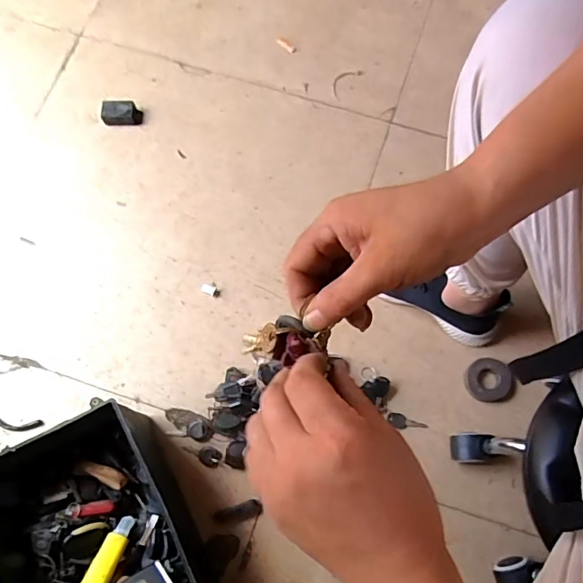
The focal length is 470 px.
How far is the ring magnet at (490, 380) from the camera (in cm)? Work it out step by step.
Opposite edges: (464, 380), (516, 380)
Physical span ~ 7.8 cm
Span in the image = 516 - 464 = 52 px
Distance from the camera = focal length * physical span / span in the image = 470 * 7.8 / 52 = 70.5 cm
